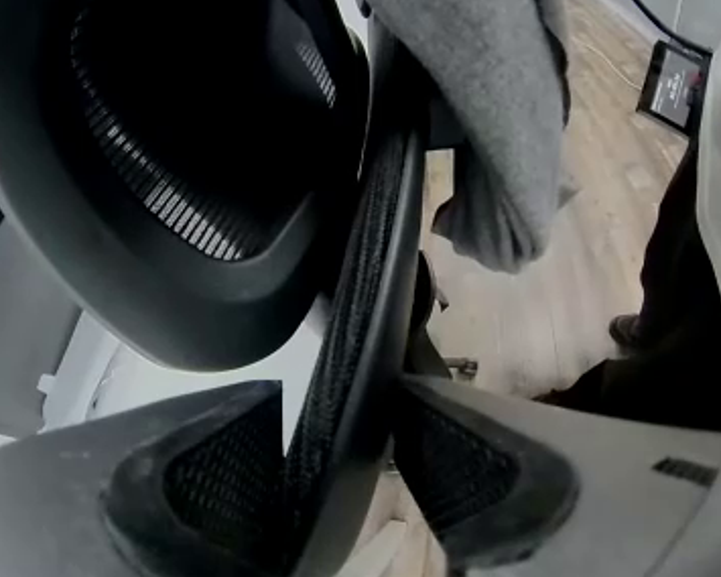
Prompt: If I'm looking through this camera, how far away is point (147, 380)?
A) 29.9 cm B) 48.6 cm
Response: B

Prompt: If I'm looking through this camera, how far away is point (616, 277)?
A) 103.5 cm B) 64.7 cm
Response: A

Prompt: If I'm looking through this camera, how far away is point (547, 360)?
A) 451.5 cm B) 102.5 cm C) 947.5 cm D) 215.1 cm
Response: B

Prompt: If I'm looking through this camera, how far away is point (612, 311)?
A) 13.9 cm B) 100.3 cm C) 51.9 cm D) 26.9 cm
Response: B

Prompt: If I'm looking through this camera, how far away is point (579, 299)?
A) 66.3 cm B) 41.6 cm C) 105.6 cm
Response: C

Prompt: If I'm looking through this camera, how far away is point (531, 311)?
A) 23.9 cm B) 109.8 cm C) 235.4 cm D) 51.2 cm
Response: B

